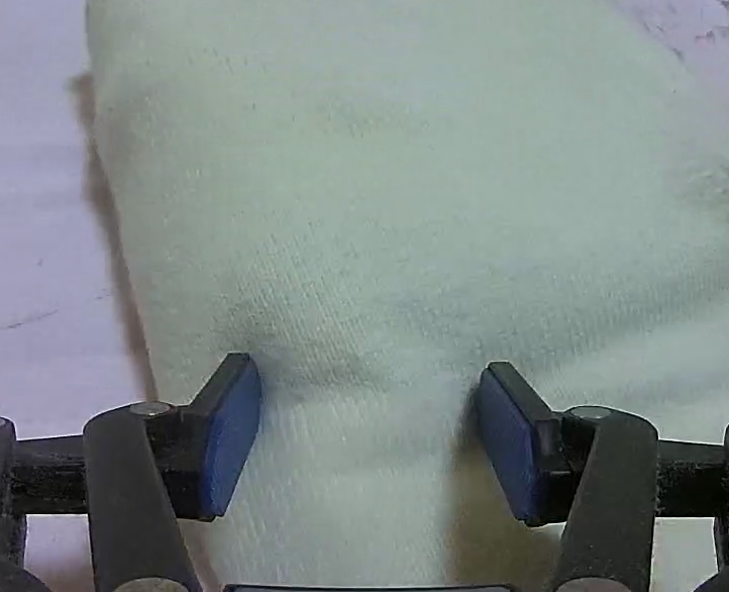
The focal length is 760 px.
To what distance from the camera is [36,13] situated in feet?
1.018

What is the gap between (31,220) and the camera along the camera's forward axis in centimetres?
23.5

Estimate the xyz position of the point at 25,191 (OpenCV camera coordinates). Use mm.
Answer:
(-117, -34, 243)

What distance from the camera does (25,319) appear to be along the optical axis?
212 mm

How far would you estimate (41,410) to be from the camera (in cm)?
19.3

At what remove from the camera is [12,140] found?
258 mm

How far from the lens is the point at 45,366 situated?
202mm

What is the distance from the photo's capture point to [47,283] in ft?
0.726

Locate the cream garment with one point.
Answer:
[402,187]

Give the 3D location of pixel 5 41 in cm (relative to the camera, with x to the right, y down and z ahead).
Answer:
(-16.0, -10.8, 29.5)

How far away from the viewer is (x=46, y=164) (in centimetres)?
25.1

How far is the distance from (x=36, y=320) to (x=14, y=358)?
1.5 centimetres
